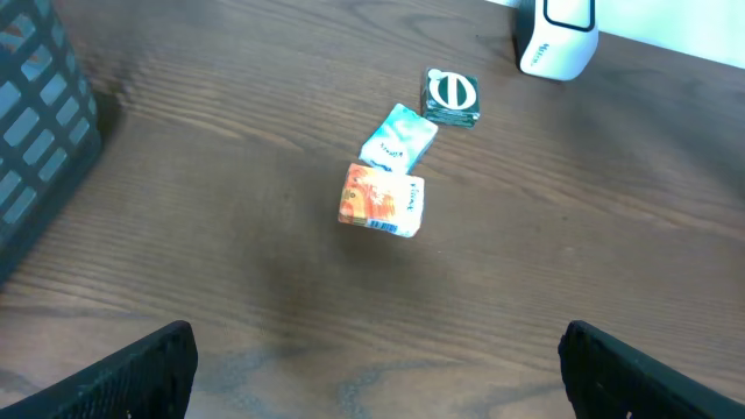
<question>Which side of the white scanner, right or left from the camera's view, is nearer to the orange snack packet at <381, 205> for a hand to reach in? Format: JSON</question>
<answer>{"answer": "left"}</answer>
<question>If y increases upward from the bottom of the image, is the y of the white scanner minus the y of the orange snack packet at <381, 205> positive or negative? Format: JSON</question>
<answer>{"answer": "positive"}</answer>
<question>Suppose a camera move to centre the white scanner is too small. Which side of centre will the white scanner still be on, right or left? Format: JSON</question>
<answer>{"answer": "right"}</answer>
